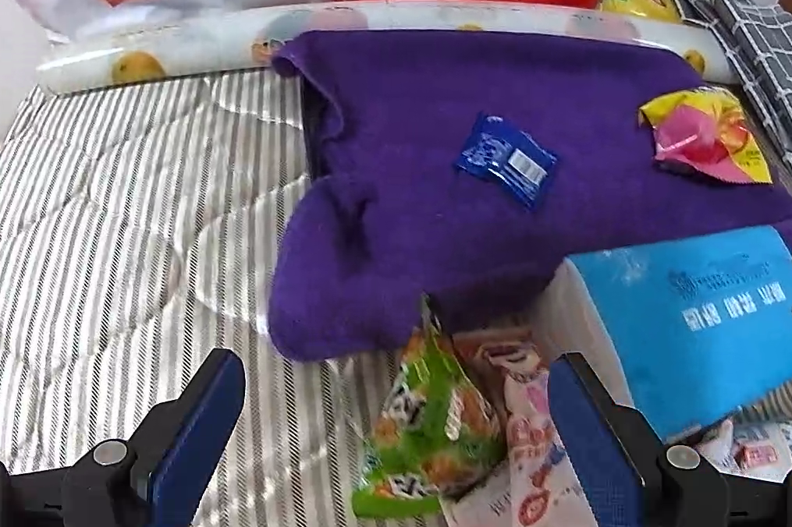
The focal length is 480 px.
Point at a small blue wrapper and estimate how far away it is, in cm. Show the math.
Position in the image: (504, 160)
Edge pixels: (469, 136), (547, 182)
Apparent size = √((547 - 469)² + (182 - 136)²) = 91 px
Actual size ≈ 5.4 cm
Depth = focal length × actual size / apparent size = 480 × 5.4 / 91 = 28.5 cm
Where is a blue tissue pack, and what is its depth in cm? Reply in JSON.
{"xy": [699, 316], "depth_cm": 16.9}
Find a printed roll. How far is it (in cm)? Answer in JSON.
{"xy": [200, 47], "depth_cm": 30.1}
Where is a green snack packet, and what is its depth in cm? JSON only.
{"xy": [426, 426], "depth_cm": 15.0}
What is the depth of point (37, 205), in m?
0.242
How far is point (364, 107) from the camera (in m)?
0.311
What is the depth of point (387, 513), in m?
0.167
